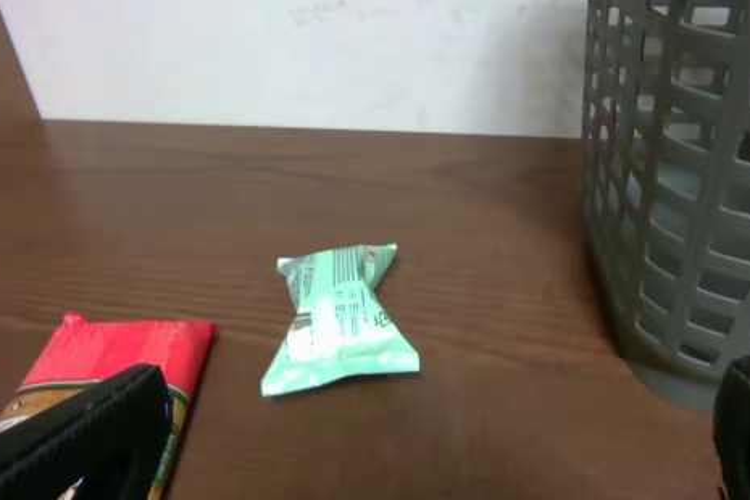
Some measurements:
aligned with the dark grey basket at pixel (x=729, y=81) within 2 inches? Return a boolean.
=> False
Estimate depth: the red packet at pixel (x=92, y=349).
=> 11.7 inches
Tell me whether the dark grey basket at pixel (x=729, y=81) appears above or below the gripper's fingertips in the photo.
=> Above
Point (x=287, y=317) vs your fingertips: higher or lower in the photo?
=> Higher
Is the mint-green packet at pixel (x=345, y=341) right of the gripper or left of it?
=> Left
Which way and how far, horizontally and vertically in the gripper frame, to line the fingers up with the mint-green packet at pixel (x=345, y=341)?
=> 1.5 inches left / 4.9 inches down
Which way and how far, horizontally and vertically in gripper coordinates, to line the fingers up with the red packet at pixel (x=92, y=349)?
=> 7.3 inches left / 5.1 inches down
